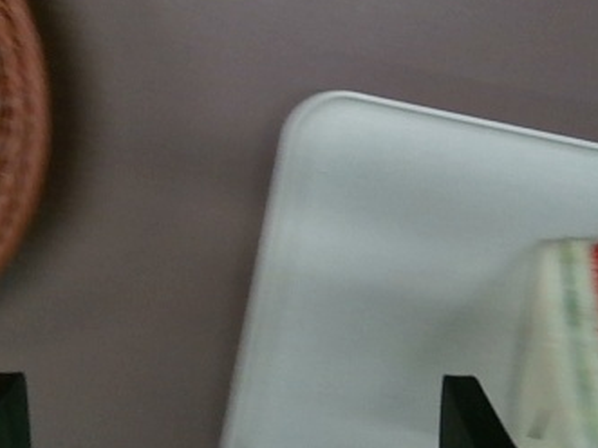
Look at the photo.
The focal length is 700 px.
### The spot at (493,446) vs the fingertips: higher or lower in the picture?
lower

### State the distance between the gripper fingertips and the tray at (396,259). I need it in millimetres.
264 millimetres

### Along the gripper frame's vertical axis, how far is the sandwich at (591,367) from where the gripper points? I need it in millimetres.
down 83 millimetres

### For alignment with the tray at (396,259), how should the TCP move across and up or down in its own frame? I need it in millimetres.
right 75 millimetres, down 49 millimetres

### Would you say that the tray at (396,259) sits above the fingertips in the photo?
yes

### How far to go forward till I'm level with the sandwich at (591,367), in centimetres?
17.6 centimetres

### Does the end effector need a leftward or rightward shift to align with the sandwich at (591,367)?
right

